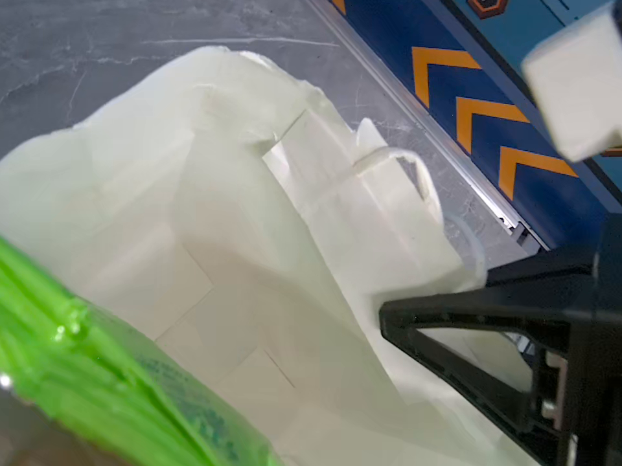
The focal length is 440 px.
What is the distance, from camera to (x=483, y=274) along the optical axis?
0.570 ft

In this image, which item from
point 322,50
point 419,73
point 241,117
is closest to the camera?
point 241,117

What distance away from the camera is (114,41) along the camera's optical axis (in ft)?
1.41

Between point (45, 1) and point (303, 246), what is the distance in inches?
15.58

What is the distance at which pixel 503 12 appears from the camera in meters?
0.50

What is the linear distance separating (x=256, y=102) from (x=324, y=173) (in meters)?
0.04

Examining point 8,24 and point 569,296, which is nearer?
point 569,296

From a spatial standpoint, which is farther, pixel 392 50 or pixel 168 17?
pixel 392 50

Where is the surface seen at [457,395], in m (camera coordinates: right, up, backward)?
(0.061, -0.066, -0.192)

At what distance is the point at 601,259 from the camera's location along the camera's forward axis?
154 millimetres

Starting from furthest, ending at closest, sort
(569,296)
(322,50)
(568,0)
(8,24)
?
(322,50), (568,0), (8,24), (569,296)

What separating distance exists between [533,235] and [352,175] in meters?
0.52

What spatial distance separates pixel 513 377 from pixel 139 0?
1.558 feet

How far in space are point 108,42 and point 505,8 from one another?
1.361 ft

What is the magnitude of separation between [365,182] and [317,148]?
2.4cm

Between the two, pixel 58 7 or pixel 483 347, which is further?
pixel 58 7

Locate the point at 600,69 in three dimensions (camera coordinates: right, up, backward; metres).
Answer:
(0.069, 0.037, -0.116)

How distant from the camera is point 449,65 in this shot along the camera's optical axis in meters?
0.57

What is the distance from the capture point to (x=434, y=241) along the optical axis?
17.5 cm

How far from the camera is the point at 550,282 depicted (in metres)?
0.16

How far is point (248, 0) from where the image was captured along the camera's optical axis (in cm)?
50.8

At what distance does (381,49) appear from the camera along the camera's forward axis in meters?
0.61

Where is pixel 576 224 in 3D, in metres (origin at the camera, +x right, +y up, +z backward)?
(0.332, 0.009, -0.597)
